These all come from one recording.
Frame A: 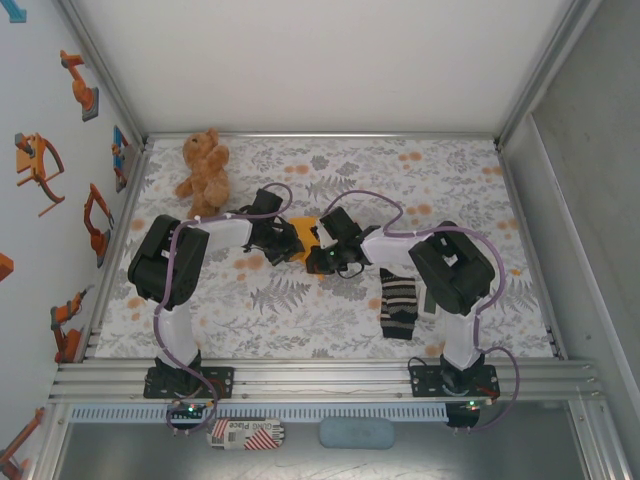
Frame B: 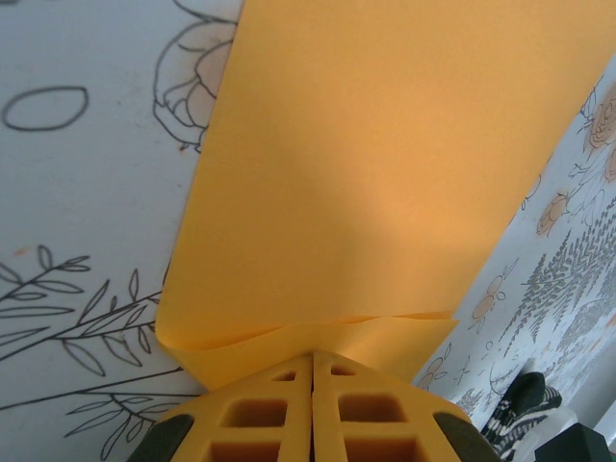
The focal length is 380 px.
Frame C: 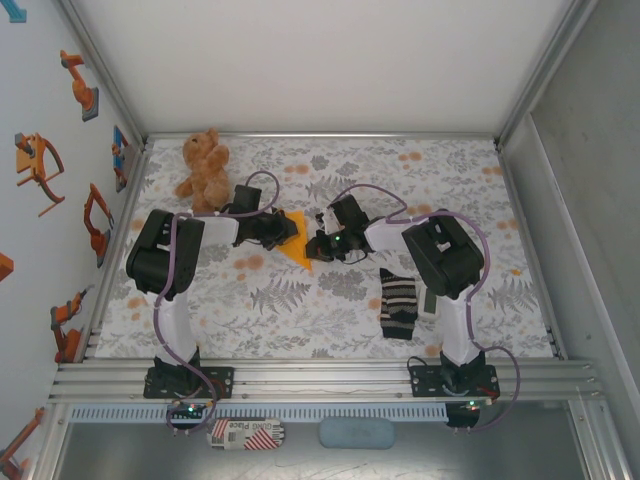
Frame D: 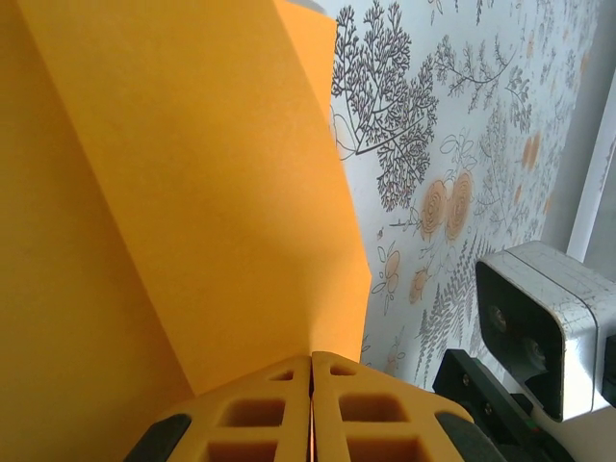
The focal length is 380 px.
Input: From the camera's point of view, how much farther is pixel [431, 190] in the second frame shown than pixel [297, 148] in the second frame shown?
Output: Just about 2.7 cm.
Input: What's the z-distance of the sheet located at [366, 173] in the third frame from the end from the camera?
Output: Close to 7.3 cm.
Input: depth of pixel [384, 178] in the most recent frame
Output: 13.6 cm.
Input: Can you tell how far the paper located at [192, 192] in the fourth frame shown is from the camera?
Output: The camera is 7.1 cm from the paper located at [192, 192] in the fourth frame shown.
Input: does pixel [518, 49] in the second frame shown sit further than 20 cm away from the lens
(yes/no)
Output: No
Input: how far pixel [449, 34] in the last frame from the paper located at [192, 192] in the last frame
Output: Best guess: 13.4 cm.
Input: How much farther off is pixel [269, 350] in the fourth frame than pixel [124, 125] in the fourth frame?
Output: Depth difference is 3.3 cm.
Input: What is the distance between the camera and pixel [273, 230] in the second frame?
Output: 6.6 cm, roughly.
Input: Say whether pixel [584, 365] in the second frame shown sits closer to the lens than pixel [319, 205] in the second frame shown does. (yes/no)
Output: No
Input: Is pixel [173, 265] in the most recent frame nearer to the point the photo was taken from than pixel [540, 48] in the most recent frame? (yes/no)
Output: Yes
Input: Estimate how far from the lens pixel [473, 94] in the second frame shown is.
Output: The depth is 8.1 cm.
